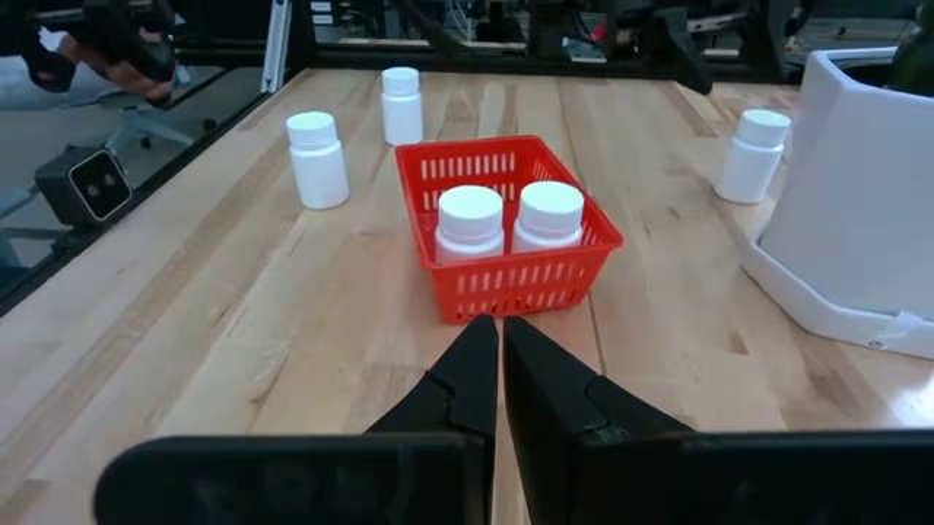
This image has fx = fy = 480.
To spot the bottle at (315, 150) near the beginning of an edge-to-edge sweep of the photo, should the sweep begin at the right or left edge? Answer in JSON. -> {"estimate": "left"}
Sliding the bottle at (315, 150) straight sideways out of the frame, which way is the shorter trip, left or right? Answer in JSON. -> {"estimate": "left"}
